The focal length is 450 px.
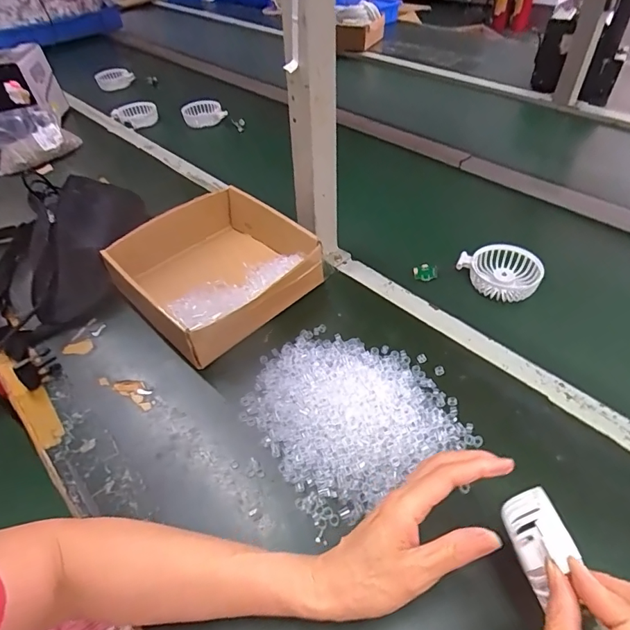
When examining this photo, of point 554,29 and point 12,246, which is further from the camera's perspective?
point 554,29

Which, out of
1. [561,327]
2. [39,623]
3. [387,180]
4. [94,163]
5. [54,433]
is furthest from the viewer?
[94,163]

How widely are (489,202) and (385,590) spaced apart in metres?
0.64

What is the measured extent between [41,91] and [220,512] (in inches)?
40.30

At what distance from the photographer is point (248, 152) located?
1.41m

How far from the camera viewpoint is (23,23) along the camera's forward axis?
1514mm

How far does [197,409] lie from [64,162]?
701 millimetres

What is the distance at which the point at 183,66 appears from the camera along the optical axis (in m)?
1.35

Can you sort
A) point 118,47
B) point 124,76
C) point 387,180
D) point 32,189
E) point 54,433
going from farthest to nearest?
point 118,47
point 124,76
point 387,180
point 32,189
point 54,433

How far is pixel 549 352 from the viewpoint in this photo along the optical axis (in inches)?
21.29

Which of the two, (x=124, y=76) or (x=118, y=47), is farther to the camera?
(x=118, y=47)

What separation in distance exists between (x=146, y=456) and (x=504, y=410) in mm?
356

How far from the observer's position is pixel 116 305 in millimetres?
565

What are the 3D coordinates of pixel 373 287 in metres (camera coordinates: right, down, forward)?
(0.076, -0.035, 0.578)

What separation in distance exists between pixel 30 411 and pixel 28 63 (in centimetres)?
86.7

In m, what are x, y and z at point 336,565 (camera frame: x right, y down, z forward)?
(0.015, 0.170, 0.304)

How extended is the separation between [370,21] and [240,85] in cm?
46.0

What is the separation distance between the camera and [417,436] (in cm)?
41.6

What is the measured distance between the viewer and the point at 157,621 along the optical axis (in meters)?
0.33

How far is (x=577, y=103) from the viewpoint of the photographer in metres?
1.00

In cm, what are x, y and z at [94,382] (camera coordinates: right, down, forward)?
(-24.9, 7.6, 50.5)

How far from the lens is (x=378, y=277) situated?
1.993ft

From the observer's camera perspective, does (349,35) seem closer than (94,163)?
No
